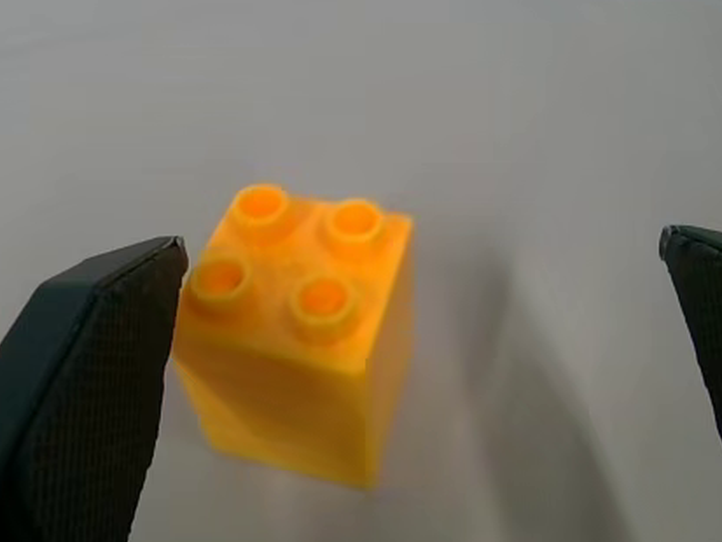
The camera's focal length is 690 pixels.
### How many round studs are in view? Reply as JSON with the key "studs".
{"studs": 4}

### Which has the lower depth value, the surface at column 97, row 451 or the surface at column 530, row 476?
The surface at column 97, row 451

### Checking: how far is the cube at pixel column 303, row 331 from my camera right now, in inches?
Around 4.1 inches

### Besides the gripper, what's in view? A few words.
A toy building brick on a plain surface

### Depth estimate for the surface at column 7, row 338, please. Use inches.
Around 2.6 inches

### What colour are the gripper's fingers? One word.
Black

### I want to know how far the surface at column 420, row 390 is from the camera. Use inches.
Around 5.5 inches

